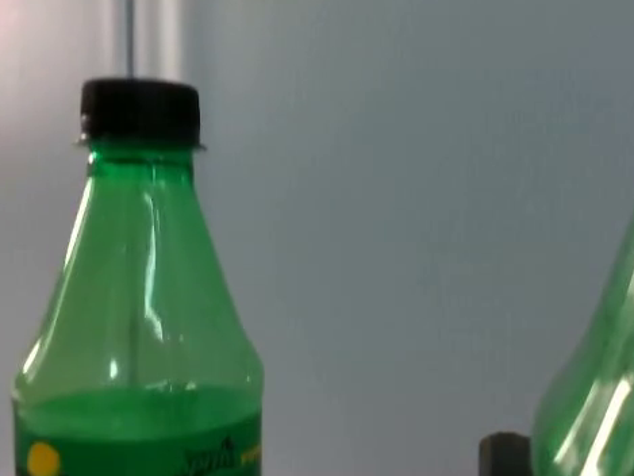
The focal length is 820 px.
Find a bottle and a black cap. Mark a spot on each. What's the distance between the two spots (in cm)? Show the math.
Bottle: at (138, 387), depth ≈ 19.4 cm
Black cap: at (126, 110), depth ≈ 20.1 cm
Difference across the image ≈ 6.6 cm
Depth difference = 20.1 - 19.4 = 0.7 cm
Straight-line distance = sqrt(difference across the image^2 + depth difference^2) = sqrt(6.6^2 + 0.7^2) = 6.6 cm
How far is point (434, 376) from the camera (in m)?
0.376
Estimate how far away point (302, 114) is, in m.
0.417
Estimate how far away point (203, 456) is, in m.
0.195
